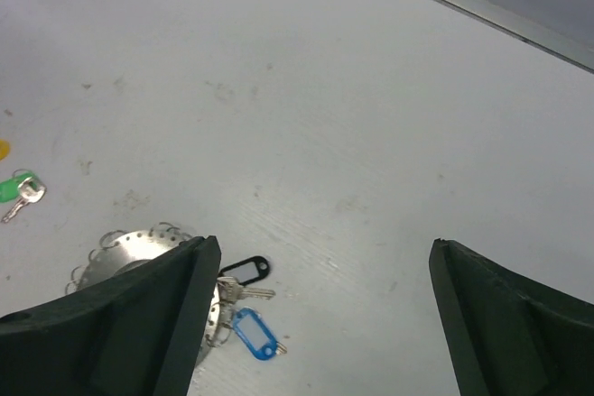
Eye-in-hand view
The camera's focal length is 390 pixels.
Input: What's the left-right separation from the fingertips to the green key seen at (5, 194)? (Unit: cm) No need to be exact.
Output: Roughly 33 centimeters left for the green key seen at (5, 194).
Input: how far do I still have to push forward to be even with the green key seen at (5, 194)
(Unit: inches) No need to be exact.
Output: It's 7 inches.
